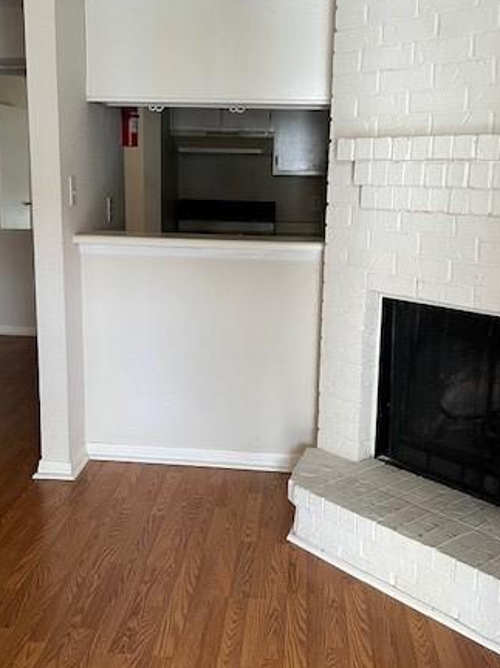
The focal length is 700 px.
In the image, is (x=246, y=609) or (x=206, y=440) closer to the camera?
(x=246, y=609)

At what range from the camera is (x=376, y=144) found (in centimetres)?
244

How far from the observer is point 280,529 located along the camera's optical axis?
2709 mm

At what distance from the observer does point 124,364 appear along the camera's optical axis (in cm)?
322

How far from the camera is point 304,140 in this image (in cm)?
567

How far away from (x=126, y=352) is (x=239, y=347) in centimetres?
52

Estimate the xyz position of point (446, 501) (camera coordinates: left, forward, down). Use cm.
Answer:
(-69, 249, 59)

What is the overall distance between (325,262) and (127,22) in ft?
4.53

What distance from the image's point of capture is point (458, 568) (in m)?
2.12

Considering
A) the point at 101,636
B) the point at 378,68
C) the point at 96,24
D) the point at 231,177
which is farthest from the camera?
the point at 231,177

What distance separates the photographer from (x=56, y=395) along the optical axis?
119 inches

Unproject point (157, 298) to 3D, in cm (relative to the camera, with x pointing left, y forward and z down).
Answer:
(42, 314, -16)

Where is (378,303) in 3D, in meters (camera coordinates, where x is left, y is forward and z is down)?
(-0.49, 2.68, -0.12)

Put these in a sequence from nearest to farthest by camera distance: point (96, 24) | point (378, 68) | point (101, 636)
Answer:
point (101, 636)
point (378, 68)
point (96, 24)

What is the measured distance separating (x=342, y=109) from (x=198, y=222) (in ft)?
11.3

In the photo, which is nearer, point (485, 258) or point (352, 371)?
point (485, 258)

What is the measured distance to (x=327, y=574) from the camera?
2415 millimetres

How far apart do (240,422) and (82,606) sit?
1203 millimetres

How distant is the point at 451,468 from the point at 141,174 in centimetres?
276

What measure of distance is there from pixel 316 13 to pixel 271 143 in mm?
2767

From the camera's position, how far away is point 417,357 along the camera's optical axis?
8.81 feet

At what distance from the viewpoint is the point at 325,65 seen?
296 cm

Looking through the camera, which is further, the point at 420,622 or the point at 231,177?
the point at 231,177
